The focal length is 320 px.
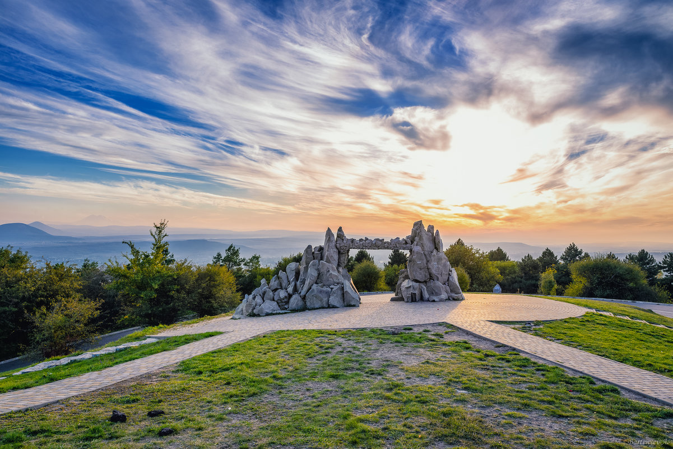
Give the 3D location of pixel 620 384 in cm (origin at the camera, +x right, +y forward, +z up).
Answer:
(740, 834, -418)

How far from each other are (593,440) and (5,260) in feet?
152

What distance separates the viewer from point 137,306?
2889 cm

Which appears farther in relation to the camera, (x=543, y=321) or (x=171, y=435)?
(x=543, y=321)

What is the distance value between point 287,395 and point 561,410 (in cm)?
632

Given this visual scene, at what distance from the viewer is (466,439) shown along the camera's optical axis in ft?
19.5

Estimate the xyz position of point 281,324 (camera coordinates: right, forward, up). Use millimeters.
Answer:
(-3090, 18000, -5612)

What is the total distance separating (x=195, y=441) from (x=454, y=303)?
2078 centimetres

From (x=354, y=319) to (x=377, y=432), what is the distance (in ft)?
40.0

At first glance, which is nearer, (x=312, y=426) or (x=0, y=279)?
(x=312, y=426)

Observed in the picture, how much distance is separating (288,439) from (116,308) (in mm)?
39477

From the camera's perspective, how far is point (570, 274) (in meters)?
49.9

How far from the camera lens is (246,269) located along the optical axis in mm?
54281

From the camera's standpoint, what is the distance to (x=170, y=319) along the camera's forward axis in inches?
1145

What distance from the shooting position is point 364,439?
19.6 ft

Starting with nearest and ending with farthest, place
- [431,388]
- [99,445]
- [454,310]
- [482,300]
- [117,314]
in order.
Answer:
[99,445] → [431,388] → [454,310] → [482,300] → [117,314]

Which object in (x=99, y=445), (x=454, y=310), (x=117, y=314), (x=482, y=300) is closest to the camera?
(x=99, y=445)

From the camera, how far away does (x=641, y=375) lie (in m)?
9.05

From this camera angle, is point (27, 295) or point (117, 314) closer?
point (27, 295)

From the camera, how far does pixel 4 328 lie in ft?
85.3

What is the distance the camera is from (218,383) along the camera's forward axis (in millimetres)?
9086

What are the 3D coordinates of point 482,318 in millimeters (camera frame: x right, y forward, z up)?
(8048, 17672, -5170)

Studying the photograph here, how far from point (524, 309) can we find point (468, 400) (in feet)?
53.4
